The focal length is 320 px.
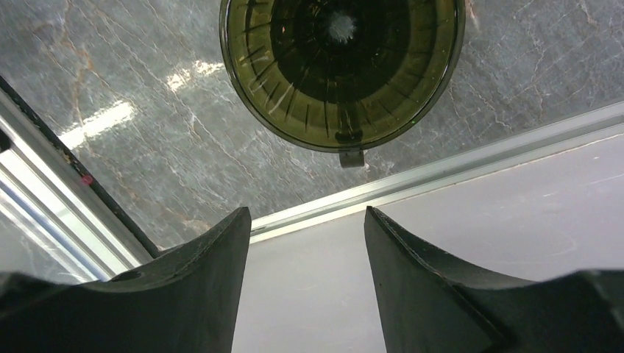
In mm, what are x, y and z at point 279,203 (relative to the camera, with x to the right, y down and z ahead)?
(-28, 24, 290)

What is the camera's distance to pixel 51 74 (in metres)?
0.24

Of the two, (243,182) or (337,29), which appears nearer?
(337,29)

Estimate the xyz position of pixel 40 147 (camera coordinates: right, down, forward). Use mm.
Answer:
(-241, -27, 280)

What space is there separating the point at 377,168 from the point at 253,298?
155 millimetres

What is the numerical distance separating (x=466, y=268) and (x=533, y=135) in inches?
8.47

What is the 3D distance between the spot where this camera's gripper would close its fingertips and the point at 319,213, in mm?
144

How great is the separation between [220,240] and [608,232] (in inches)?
9.59

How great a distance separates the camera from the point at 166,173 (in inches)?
11.14

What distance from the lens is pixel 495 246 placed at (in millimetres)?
227

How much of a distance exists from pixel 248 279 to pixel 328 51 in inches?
8.17

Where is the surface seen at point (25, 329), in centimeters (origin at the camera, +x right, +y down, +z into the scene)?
(-3.3, 1.7, 3.6)

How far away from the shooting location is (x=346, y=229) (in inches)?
11.28

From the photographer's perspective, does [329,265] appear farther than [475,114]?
Yes

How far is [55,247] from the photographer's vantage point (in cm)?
34.1

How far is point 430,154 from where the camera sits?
25.2 cm

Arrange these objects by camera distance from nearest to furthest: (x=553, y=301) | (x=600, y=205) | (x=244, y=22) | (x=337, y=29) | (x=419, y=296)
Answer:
(x=553, y=301), (x=419, y=296), (x=244, y=22), (x=337, y=29), (x=600, y=205)

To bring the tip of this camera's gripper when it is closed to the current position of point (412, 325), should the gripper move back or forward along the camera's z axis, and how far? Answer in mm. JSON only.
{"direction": "back", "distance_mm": 69}

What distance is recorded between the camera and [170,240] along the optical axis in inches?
12.87

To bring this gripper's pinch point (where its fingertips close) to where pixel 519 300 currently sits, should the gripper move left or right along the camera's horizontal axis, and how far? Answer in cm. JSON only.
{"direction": "right", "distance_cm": 3.1}

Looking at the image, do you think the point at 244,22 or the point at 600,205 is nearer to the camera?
the point at 244,22

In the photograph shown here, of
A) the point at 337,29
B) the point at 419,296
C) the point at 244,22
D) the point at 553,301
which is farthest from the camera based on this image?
the point at 337,29

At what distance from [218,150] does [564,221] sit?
0.27m

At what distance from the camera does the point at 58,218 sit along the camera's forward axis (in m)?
0.32

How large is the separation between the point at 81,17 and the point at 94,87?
50 mm

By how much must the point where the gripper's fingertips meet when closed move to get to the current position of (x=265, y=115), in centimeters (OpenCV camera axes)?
(-2.0, -4.8, 0.8)

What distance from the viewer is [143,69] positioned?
0.24 meters
